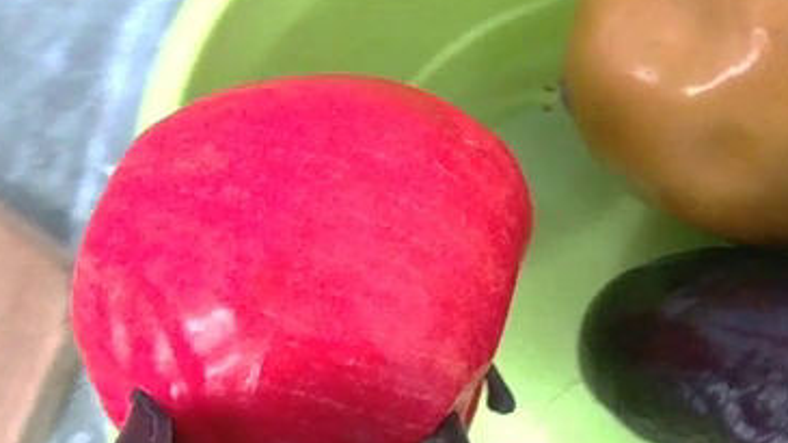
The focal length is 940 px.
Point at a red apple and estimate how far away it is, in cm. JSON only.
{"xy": [303, 243], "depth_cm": 12.8}
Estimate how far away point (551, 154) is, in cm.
22.7
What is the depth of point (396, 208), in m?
0.132
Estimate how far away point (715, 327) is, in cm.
17.2
